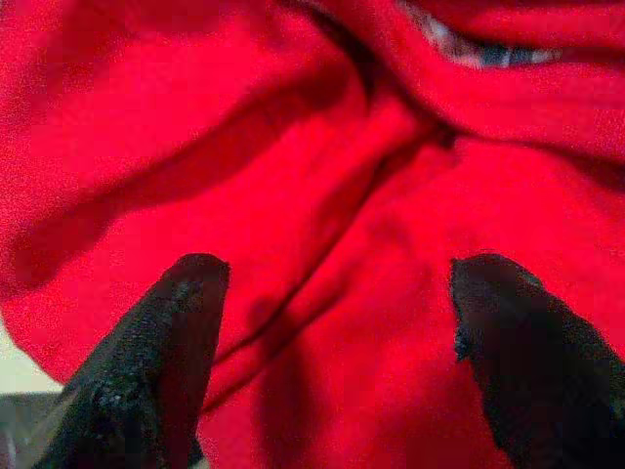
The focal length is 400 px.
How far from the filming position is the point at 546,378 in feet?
0.222

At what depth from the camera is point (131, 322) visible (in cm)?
6.9

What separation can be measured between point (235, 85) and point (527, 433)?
117 mm

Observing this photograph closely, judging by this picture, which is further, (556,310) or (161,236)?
(161,236)

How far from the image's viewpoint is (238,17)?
0.404 feet

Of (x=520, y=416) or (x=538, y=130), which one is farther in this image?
(x=538, y=130)

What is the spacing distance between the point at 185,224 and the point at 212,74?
0.051m

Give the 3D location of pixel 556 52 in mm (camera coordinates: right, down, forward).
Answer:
(77, -56, 124)

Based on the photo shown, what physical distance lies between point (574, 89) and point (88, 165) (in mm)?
154

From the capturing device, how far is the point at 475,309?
91 millimetres

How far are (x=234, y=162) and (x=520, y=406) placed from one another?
110mm

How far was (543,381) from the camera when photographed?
6.8 centimetres

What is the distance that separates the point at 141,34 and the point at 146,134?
3.3 cm

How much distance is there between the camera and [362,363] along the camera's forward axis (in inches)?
5.11

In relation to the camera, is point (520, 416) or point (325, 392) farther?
point (325, 392)

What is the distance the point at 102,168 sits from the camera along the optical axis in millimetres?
123

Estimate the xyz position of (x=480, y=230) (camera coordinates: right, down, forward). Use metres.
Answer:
(0.054, 0.000, 0.125)

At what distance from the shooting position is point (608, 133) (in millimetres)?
114

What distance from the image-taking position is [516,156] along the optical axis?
12.9 centimetres

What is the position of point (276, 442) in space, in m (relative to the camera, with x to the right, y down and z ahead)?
(-0.012, 0.070, 0.128)
